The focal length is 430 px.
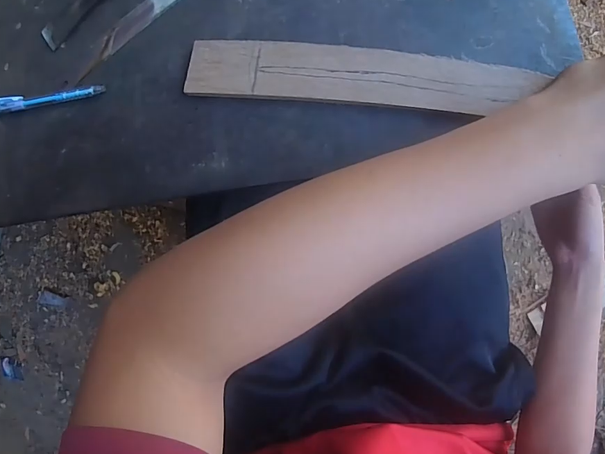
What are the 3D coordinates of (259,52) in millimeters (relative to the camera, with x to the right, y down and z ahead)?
(-28, -103, 240)

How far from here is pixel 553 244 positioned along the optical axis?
0.396 m

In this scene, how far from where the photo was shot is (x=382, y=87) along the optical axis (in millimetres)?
231

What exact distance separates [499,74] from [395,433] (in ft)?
1.025

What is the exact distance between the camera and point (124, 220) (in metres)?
1.026

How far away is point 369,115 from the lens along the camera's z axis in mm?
243

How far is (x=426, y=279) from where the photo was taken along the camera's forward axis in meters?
0.371

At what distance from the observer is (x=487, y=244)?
1.222 ft

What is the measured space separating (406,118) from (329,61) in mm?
56

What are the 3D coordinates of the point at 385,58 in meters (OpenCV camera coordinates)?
(0.047, -0.097, 0.230)

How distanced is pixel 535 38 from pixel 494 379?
31.1 cm

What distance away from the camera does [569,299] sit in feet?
1.208

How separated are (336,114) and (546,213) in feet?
0.950

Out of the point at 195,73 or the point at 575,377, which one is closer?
the point at 195,73

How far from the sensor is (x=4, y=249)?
107.5cm

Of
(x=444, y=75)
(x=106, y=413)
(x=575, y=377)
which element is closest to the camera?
(x=106, y=413)

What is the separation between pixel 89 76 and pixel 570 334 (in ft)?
1.592

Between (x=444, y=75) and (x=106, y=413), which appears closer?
(x=106, y=413)

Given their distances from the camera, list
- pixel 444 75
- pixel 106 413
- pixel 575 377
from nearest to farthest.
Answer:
pixel 106 413, pixel 444 75, pixel 575 377

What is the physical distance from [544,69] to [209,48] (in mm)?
212

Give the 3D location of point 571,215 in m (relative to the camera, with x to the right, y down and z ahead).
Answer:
(0.266, -0.008, 0.365)

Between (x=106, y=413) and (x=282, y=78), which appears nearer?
(x=106, y=413)

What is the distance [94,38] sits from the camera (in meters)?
0.263
